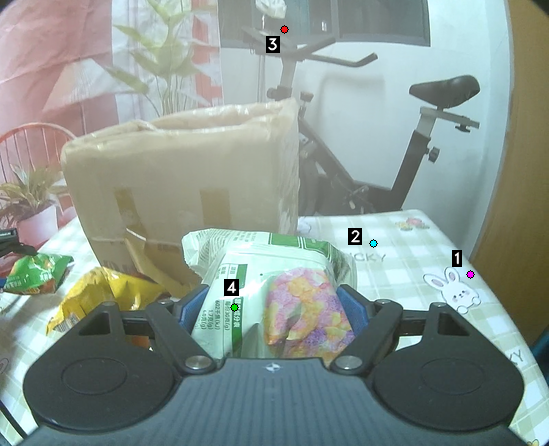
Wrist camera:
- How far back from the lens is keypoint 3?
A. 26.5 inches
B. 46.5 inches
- B. 46.5 inches
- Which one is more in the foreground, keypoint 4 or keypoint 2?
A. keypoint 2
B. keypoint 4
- B. keypoint 4
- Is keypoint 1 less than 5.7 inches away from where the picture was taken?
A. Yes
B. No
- B. No
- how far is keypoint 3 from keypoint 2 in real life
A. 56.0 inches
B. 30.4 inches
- A. 56.0 inches
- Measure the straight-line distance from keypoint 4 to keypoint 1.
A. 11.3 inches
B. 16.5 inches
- B. 16.5 inches
